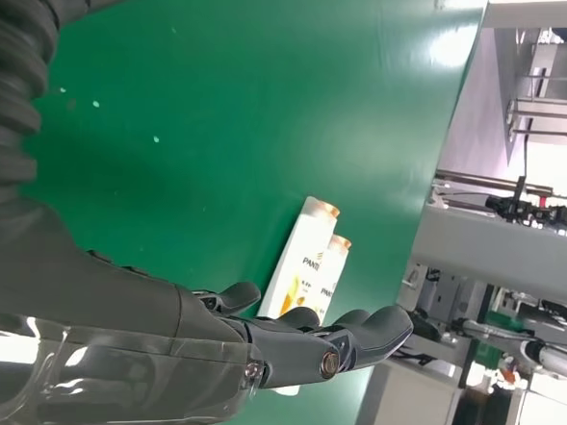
What distance is the point at (215, 61) from the camera at (inches)? Answer in a sentence.
It's about 12.8 inches away.
What distance is the point at (328, 219) from the camera at (inches)? Answer in a sentence.
It's about 18.1 inches away.
What distance is the point at (544, 217) from the camera at (inches)? Answer in a sentence.
It's about 68.3 inches away.
What distance is the point at (403, 391) from the camera at (inches)? Answer in a sentence.
It's about 88.5 inches away.
What distance is the point at (246, 102) from the camera at (inches)? Answer in a sentence.
It's about 14.3 inches away.
What distance is the point at (163, 168) from the camera at (inches)? Answer in a sentence.
It's about 12.2 inches away.
In this picture, how far from the camera is the point at (322, 283) (inches)? Tell me briefly.
Roughly 18.7 inches.
What is the distance between the point at (163, 168) and the point at (403, 391), measured point to point (inches)? Answer in a sentence.
I'd say 91.4 inches.
